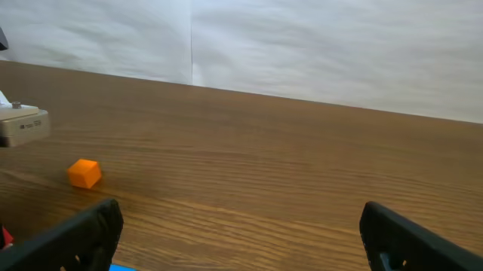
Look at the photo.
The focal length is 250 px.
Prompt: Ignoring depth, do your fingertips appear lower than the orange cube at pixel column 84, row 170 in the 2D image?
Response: Yes

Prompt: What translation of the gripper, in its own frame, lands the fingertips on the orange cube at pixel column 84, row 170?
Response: Left: 20.8 centimetres, down: 11.7 centimetres, forward: 18.7 centimetres

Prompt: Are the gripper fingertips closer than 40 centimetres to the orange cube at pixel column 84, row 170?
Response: Yes

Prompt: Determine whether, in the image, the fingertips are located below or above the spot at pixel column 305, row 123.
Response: Below

